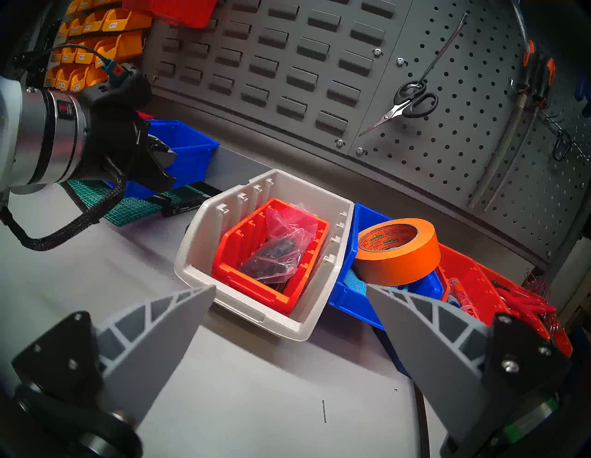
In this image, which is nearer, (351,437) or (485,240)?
(351,437)

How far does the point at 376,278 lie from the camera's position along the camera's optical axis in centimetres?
25.2

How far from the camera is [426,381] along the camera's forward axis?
0.214 ft

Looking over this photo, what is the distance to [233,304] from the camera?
0.216 meters

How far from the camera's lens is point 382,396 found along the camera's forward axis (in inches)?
9.98

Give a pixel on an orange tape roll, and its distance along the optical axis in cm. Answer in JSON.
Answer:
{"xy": [396, 249], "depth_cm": 24.7}

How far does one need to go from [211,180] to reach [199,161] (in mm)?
55

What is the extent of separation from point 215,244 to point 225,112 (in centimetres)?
29.1

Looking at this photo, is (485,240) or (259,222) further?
(485,240)

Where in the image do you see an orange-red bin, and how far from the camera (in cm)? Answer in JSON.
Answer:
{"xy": [272, 252], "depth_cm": 29.5}

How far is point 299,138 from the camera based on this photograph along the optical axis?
394 millimetres

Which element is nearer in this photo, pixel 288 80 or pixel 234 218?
pixel 234 218

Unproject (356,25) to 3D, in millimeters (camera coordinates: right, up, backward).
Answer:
(102, 315, -300)

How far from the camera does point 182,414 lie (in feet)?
0.566

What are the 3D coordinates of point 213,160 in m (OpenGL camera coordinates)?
(-0.148, 0.127, -0.416)

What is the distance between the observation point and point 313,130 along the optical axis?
378 millimetres

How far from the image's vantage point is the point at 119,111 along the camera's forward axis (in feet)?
0.607

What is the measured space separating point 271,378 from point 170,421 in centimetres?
11.2

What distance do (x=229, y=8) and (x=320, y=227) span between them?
428 mm
